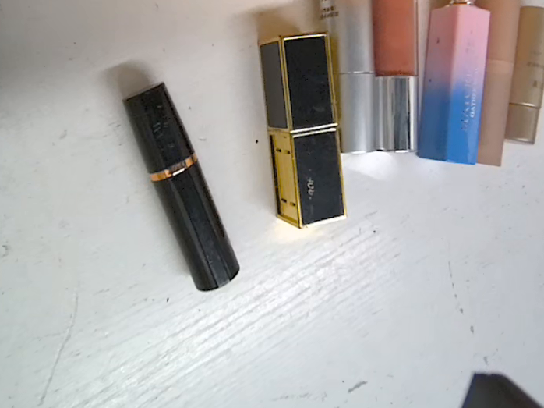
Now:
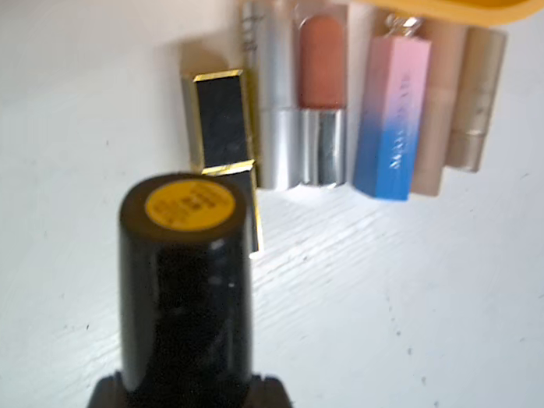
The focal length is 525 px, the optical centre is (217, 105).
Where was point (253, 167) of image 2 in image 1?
[336, 129]
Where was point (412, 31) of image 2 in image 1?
[472, 1]
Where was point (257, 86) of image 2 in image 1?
[338, 50]
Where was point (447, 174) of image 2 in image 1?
[507, 146]
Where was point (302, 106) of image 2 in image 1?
[377, 72]
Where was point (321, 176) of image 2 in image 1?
[396, 142]
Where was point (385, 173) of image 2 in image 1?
[455, 138]
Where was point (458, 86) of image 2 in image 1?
[514, 61]
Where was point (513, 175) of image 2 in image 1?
out of view
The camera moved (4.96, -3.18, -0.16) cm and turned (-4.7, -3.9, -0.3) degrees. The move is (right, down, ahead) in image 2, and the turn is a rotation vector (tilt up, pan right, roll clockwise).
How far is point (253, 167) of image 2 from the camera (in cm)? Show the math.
Same point in image 1: (336, 129)
Lens distortion: small
Corrected for the turn = (336, 129) rotated by (4.7, 3.9, 0.3) degrees = (374, 87)
Parallax in x = 374 − 253 = 121 px
Pixels from centre = 374 − 217 = 157 px
Depth = (focal length × move right − pixels from centre × move ahead) / parallax = (525 × 4.96 − 157 × (-0.16)) / 121 = (2604 − (-25.12)) / 121 = 2629.12 / 121 = 21.7 cm
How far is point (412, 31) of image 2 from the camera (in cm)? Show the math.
Same point in image 1: (472, 1)
Lens distortion: small, but non-square pixels can throw off triangulation
Depth by eye ≈ 23.9 cm
